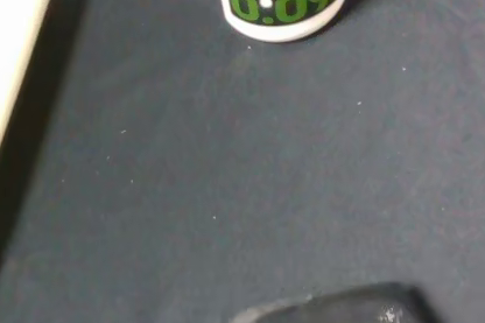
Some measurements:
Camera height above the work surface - 26 centimeters
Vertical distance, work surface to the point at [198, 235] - 0 centimeters
